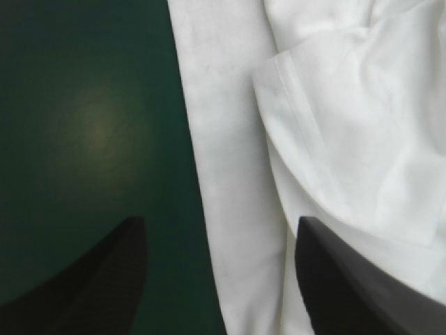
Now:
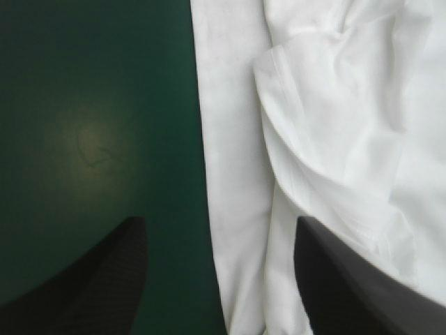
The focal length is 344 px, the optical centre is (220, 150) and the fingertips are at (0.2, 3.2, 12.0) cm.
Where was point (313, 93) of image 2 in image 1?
[332, 114]
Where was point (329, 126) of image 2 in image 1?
[355, 155]
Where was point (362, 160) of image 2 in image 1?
[398, 194]
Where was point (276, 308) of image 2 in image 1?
out of view
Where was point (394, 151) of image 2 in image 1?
[440, 181]
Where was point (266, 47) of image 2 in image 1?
[269, 50]
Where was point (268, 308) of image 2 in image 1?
out of view
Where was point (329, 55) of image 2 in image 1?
[352, 60]
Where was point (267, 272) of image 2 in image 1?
[283, 326]
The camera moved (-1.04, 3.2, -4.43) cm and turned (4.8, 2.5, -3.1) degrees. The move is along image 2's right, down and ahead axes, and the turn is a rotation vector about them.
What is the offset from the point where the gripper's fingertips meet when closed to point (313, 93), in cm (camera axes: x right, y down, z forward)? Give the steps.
In image 1: (332, 114)
Lens distortion: small
Without the rotation = (332, 114) rotated by (-4.8, -2.5, 3.1) degrees = (316, 149)
Disparity in y = 149 - 93 = 56 px
Pixels from centre = 149 - 150 = -1 px
Depth = (focal length * move down - pixels from centre * move ahead) / disparity = (344 * 3.2 - (-1) * (-4.43)) / 56 = (1100.8 - 4.43) / 56 = 1096.37 / 56 = 19.6 cm
Right of the camera = (x - centre x) * depth / focal length = (313 - 220) * 19.6 / 344 = 5.3 cm
Down from the camera = (y - centre y) * depth / focal length = (93 - 150) * 19.6 / 344 = -3.2 cm
From the fingertips = (right, down, depth) - fingertips = (5.3, -3.2, 19.6) - (0.2, 3.2, 12.0) = (5.1, -6.4, 7.6) cm
Would closing now pinch that exact spot? no
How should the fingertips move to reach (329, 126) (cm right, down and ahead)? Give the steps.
In image 1: (355, 155)
Lens distortion: small
Without the rotation = (355, 155) rotated by (-4.8, -2.5, 3.1) degrees = (337, 190)
Disparity in y = 190 - 126 = 64 px
Pixels from centre = 190 - 150 = 40 px
Depth = (focal length * move down - pixels from centre * move ahead) / disparity = (344 * 3.2 - 40 * (-4.43)) / 64 = (1100.8 - (-177.2)) / 64 = 1278 / 64 = 20.0 cm
Right of the camera = (x - centre x) * depth / focal length = (329 - 220) * 20.0 / 344 = 6.3 cm
Down from the camera = (y - centre y) * depth / focal length = (126 - 150) * 20.0 / 344 = -1.4 cm
From the fingertips = (right, down, depth) - fingertips = (6.3, -1.4, 20.0) - (0.2, 3.2, 12.0) = (6.1, -4.6, 8.0) cm
Would closing now pinch that exact spot? no
